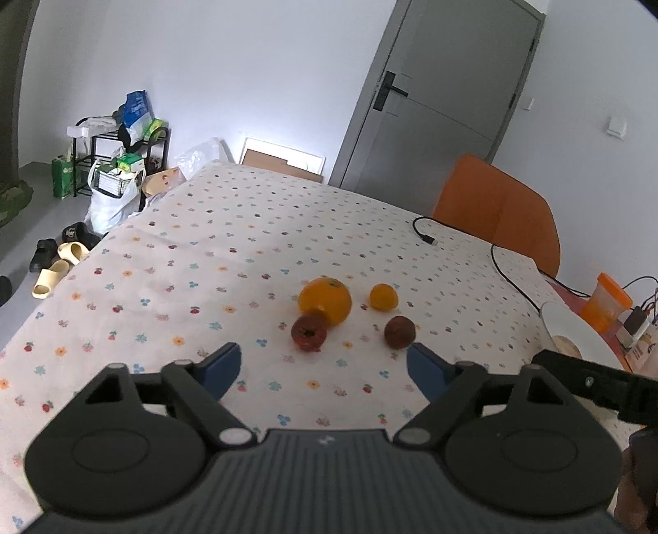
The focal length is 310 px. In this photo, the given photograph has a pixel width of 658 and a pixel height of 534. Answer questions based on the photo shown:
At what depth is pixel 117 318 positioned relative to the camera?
0.168 metres

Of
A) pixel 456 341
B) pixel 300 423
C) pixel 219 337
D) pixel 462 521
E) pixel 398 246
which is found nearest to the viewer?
pixel 462 521

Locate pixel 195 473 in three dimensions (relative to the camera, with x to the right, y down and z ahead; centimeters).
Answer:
(-2.5, 3.8, 4.5)

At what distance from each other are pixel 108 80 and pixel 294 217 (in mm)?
1949

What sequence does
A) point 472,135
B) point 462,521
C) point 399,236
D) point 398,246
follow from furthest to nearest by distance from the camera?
1. point 472,135
2. point 399,236
3. point 398,246
4. point 462,521

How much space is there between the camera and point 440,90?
1.386 meters

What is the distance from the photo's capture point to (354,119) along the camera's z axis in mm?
1496

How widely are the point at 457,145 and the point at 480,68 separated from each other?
0.513 m

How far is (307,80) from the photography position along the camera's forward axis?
1.388m

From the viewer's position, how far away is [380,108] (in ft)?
4.786

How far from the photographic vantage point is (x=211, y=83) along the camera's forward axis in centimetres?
136.4

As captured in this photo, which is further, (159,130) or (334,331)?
(159,130)

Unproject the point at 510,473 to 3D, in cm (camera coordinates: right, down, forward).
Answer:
(3.5, 3.8, 4.2)

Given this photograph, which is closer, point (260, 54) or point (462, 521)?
point (462, 521)

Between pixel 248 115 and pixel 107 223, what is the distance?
947 millimetres

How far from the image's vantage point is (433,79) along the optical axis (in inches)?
53.28

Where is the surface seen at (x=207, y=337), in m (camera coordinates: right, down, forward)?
(-0.078, 0.040, 0.187)

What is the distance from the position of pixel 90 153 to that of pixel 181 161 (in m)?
0.835

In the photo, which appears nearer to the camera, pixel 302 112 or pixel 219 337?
pixel 219 337

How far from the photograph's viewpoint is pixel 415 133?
152.9 centimetres

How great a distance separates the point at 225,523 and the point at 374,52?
5.816 ft

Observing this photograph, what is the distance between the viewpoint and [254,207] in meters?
0.364

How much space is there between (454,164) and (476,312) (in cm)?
157.7
